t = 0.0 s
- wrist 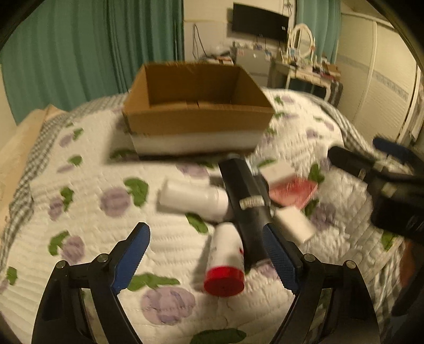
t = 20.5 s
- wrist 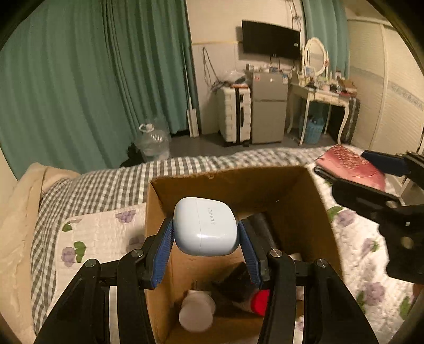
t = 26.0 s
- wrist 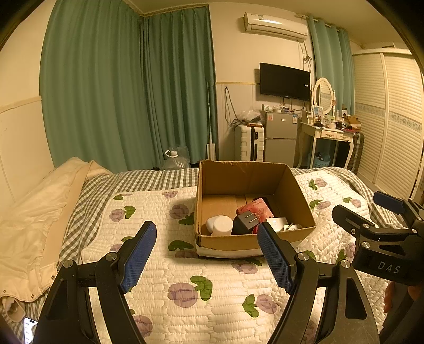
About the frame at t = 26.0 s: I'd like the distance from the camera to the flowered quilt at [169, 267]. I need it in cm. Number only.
24.5
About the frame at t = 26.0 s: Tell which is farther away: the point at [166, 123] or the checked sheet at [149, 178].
point at [166, 123]
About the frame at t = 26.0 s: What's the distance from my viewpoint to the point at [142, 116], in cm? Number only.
182.4
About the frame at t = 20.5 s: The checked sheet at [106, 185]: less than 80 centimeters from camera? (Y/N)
Y.
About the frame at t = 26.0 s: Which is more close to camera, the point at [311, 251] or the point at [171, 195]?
point at [311, 251]
